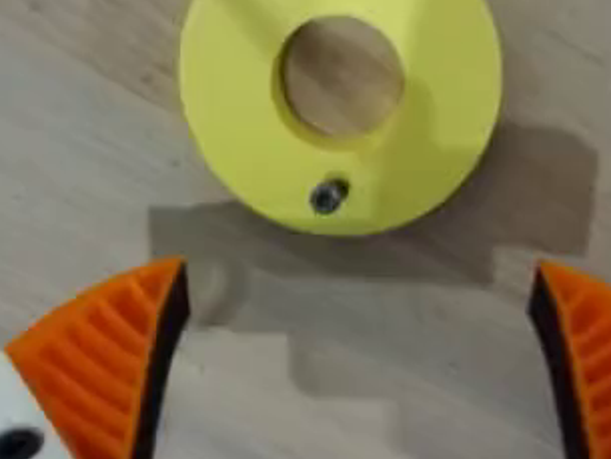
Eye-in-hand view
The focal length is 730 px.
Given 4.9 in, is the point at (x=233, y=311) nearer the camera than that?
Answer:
No.
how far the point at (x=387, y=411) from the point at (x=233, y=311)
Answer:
~2.6 in.
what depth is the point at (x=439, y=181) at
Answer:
~8.3 in.
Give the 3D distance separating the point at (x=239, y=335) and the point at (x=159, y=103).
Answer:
~3.3 in.
